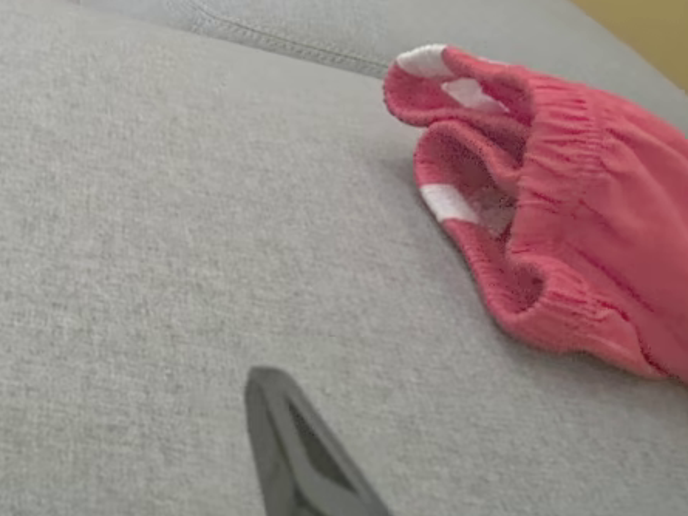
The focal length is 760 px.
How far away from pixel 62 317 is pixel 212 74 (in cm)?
18.8

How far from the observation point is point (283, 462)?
90 mm

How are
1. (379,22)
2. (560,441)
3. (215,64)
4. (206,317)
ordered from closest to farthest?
(206,317)
(560,441)
(215,64)
(379,22)

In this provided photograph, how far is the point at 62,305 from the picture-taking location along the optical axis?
0.558 ft

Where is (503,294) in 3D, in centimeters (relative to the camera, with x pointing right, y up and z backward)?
(4.3, -1.1, -24.1)

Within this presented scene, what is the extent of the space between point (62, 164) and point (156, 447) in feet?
0.344

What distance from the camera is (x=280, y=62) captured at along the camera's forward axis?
15.17 inches

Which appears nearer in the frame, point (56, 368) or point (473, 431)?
point (56, 368)

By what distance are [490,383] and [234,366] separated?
0.073 metres

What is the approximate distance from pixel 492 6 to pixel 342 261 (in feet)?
1.964

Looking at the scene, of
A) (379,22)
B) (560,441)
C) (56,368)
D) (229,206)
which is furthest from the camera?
(379,22)

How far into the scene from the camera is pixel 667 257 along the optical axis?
24.3 cm

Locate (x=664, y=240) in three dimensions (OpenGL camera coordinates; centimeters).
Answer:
(8.3, 0.4, -24.3)

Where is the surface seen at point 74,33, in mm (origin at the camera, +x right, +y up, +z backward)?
(-112, 98, -317)

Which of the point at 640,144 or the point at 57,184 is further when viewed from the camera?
the point at 640,144

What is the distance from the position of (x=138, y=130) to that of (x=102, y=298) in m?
0.093

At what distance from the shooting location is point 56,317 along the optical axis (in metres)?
0.166

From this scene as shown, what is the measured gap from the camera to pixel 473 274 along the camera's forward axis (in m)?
0.254

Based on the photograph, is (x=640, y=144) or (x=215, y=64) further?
(x=215, y=64)

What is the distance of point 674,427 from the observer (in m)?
0.239

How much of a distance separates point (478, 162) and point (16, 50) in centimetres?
17.0

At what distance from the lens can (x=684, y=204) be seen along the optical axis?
9.84 inches

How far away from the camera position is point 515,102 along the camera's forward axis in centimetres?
26.5
